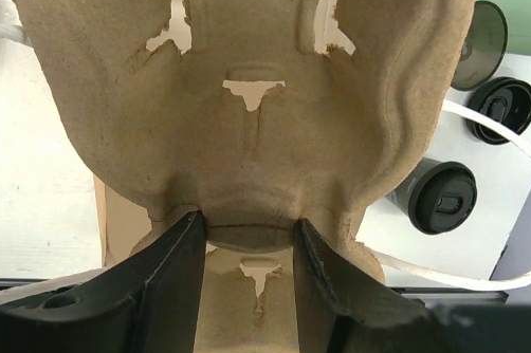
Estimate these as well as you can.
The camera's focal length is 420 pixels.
How far does the camera sit from the black lid at pixel column 444, row 196 in metres?
Answer:
Seen from the camera, the black lid at pixel column 444, row 196 lies at a depth of 0.467 metres.
What width must the gripper clear to close on the black lid at pixel column 444, row 196 in metres?
Answer:
To grasp the black lid at pixel column 444, row 196, the gripper must open about 0.087 metres.
